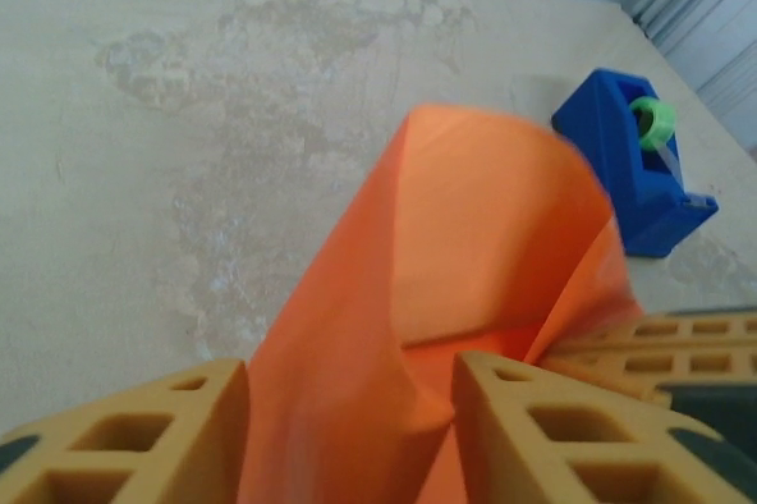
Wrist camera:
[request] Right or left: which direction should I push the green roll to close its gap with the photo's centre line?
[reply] Left
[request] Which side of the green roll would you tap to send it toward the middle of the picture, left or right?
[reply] Right
